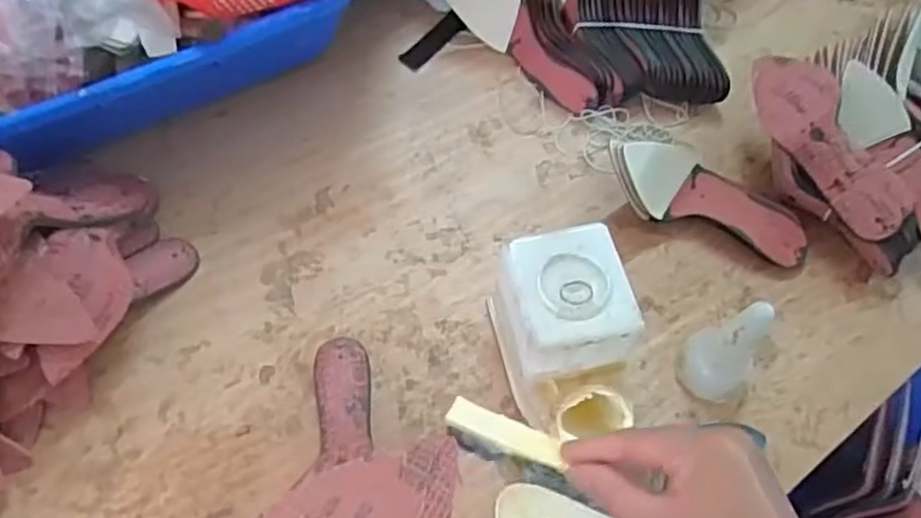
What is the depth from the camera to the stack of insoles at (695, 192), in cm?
76.3
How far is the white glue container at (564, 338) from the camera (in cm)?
65.5
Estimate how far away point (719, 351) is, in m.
0.622
